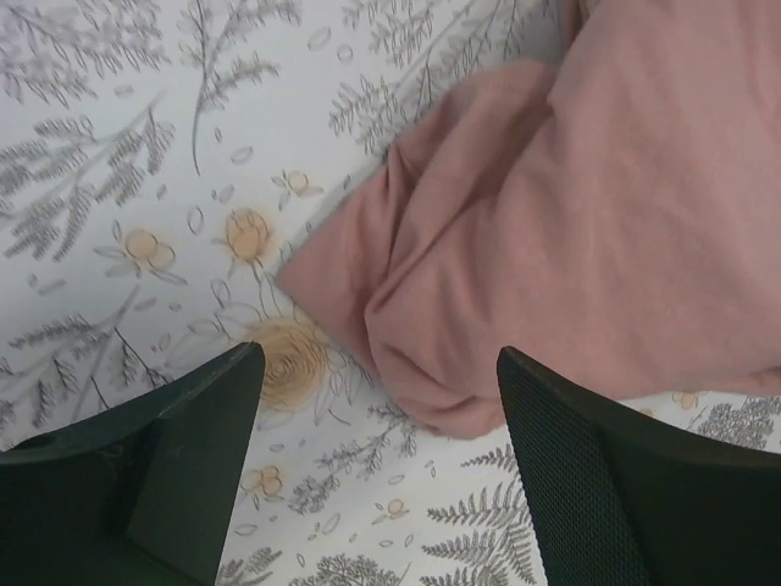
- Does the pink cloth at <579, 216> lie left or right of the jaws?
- right
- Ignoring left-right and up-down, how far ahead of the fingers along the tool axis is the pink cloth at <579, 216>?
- 3.9 centimeters
